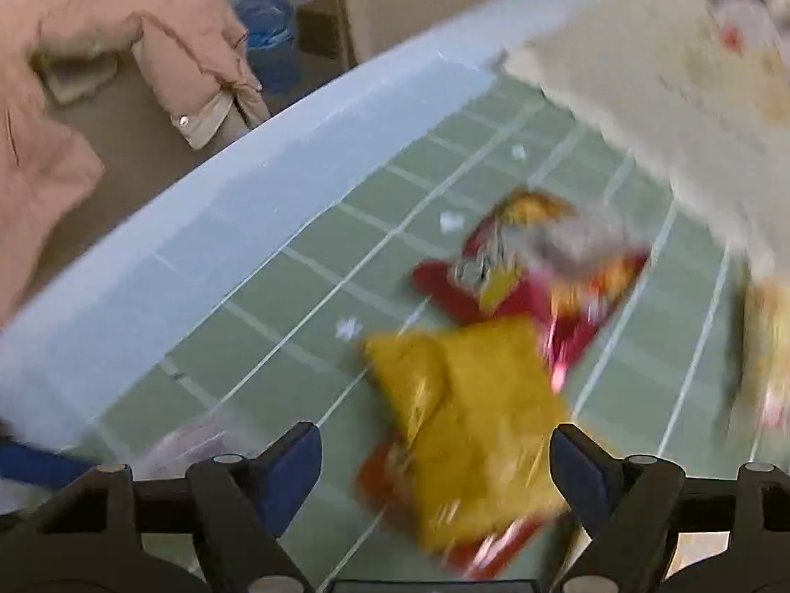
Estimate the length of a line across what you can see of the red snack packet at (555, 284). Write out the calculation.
Real span ≈ 9.2 cm
Edges: (475, 228), (606, 319)
Span in pixels = sqrt((606 - 475)^2 + (319 - 228)^2) = 160 px
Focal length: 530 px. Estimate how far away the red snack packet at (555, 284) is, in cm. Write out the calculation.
Distance from the camera = focal length * real span / span in pixels = 530 * 9.2 / 160 = 30.5 cm
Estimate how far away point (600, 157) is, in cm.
38.1
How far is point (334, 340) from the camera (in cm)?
26.8
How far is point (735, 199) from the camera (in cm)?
34.2
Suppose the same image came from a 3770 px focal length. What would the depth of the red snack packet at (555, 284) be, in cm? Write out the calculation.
Distance from the camera = focal length * real span / span in pixels = 3770 * 9.2 / 160 = 216.8 cm
